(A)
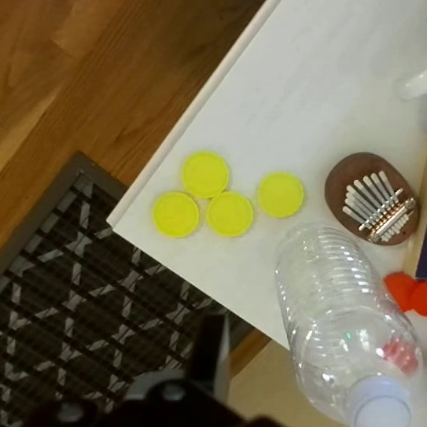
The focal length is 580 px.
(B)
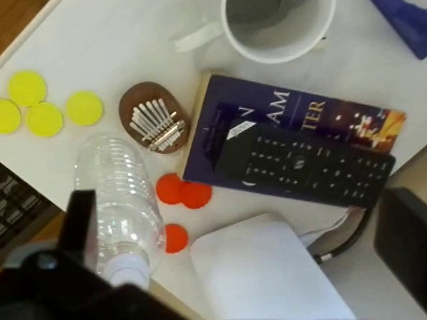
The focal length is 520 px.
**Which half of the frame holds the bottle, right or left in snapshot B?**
Left.

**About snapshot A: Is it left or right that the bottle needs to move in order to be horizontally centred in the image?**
Left.

